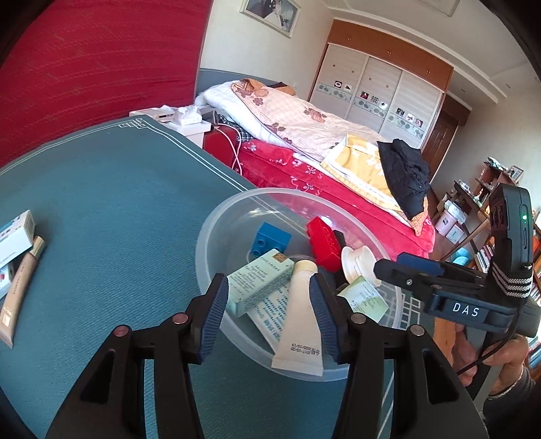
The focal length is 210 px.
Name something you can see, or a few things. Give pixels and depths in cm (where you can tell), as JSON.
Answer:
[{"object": "pale green box", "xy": [260, 282], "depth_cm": 15.1}, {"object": "teal mat", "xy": [101, 209], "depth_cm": 20.0}, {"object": "slim tube", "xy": [22, 287]}]

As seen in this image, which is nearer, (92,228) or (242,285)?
(242,285)

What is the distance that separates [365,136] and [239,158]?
957 millimetres

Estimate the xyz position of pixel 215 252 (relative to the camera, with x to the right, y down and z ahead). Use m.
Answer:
(-0.044, 0.023, 0.178)

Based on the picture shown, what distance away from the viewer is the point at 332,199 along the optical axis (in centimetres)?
119.4

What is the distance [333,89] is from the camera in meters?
3.207

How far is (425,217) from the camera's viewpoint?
3.492ft

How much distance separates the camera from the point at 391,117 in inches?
115.74

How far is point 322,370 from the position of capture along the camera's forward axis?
0.375ft

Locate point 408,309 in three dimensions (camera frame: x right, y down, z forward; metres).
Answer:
(0.181, 0.105, 0.203)

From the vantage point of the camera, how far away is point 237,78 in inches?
67.21

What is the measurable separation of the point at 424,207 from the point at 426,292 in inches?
51.00

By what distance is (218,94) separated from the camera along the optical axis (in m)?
1.284

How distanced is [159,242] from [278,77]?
10.154 ft

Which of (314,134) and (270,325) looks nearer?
(270,325)

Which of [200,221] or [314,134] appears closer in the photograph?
[200,221]

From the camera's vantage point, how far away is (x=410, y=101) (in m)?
2.560

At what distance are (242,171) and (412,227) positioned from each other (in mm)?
1160
